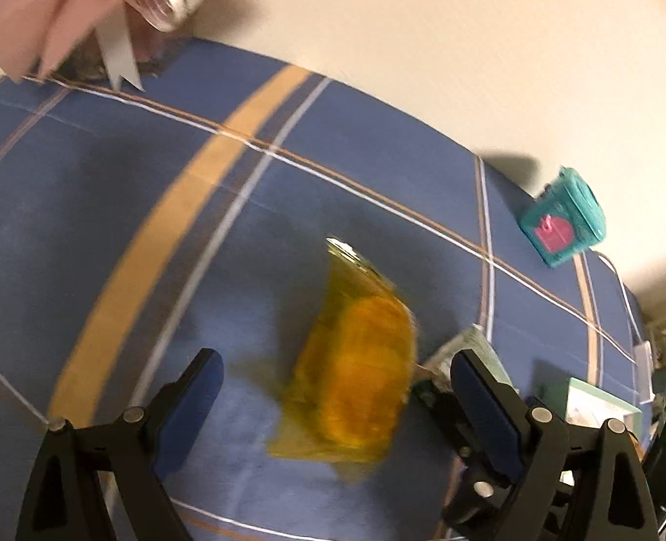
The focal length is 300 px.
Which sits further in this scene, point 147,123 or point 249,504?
point 147,123

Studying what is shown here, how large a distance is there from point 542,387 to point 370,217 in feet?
0.70

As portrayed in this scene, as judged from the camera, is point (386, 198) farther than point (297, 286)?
Yes

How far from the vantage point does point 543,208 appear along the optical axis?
0.844 feet

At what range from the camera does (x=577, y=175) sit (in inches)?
9.41

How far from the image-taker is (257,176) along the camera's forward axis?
193 millimetres

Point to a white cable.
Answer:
[631, 315]

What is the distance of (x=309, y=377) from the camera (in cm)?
14.3

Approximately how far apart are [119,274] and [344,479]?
0.16 metres

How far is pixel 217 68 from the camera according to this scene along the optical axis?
0.23 metres

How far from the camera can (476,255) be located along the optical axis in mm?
234

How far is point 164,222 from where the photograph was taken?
0.516 ft

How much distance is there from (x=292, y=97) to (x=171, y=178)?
0.464 ft

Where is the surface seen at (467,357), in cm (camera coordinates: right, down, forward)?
(4.7, 3.1, 9.6)

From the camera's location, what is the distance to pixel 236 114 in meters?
0.21

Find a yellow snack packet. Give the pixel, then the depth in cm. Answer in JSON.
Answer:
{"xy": [356, 365], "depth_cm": 12.5}

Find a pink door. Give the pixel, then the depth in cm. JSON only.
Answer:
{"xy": [565, 227], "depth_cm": 24.3}

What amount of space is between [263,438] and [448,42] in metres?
0.36

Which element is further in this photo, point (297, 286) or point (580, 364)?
point (580, 364)

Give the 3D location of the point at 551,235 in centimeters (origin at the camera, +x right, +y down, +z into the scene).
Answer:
(23.5, -3.7, 26.2)
